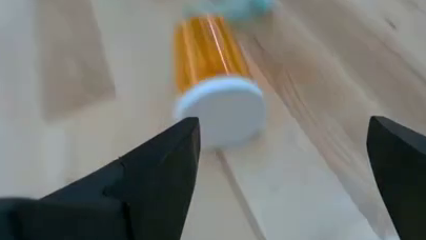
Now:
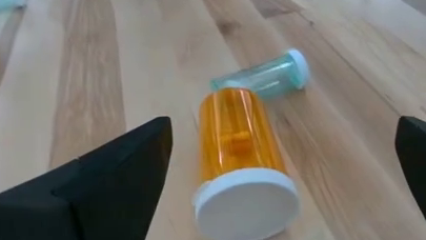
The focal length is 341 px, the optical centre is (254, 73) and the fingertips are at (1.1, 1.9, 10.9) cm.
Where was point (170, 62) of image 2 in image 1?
[142, 1]
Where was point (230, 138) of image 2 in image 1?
[201, 56]
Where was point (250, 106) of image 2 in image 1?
[218, 29]
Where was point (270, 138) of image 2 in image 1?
[237, 53]
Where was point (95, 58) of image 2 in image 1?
[67, 5]
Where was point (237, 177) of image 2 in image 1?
[207, 87]
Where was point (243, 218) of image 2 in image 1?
[220, 122]
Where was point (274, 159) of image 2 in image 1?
[241, 69]
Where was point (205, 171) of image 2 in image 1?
[181, 84]
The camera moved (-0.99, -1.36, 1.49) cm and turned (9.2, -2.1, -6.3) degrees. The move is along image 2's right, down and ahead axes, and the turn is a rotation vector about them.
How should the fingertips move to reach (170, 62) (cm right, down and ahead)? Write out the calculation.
Match in image 1: (142, 1)
Lens distortion: small
Corrected for the turn = (142, 1) rotated by (-9.2, 2.1, 6.3) degrees = (163, 46)
Shift in y = 46 - 62 = -16 px
Pixels from centre = 46 - 73 = -27 px
Depth = (focal length × move down - pixels from centre × move ahead) / shift = (341 × (-1.36) - (-27) × 1.49) / (-16) = (-463.76 - (-40.23)) / (-16) = -423.53 / (-16) = 26.5 cm
Right of the camera = (x - centre x) × depth / focal length = (170 - 254) × 26.5 / 341 = -6.5 cm
Down from the camera = (y - centre y) × depth / focal length = (62 - 73) × 26.5 / 341 = -0.9 cm
From the fingertips = (right, down, depth) - fingertips = (-6.5, -0.9, 26.5) - (1.1, 1.9, 10.9) = (-7.6, -2.8, 15.6) cm
Is that point where the fingertips would close? no
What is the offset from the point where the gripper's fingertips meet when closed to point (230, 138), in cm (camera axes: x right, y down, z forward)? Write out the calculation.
Match in image 1: (201, 56)
Lens distortion: small
Corrected for the turn = (201, 56) rotated by (-9.2, 2.1, 6.3) degrees = (213, 106)
Shift in y = 106 - 138 = -32 px
Pixels from centre = 106 - 73 = 33 px
Depth = (focal length × move down - pixels from centre × move ahead) / shift = (341 × (-1.36) - 33 × 1.49) / (-32) = (-463.76 - 49.17) / (-32) = -512.93 / (-32) = 16.0 cm
Right of the camera = (x - centre x) × depth / focal length = (230 - 254) × 16.0 / 341 = -1.1 cm
Down from the camera = (y - centre y) × depth / focal length = (138 - 73) × 16.0 / 341 = 3.0 cm
From the fingertips = (right, down, depth) - fingertips = (-1.1, 3.0, 16.0) - (1.1, 1.9, 10.9) = (-2.2, 1.1, 5.1) cm
Is that point where the fingertips would close? no
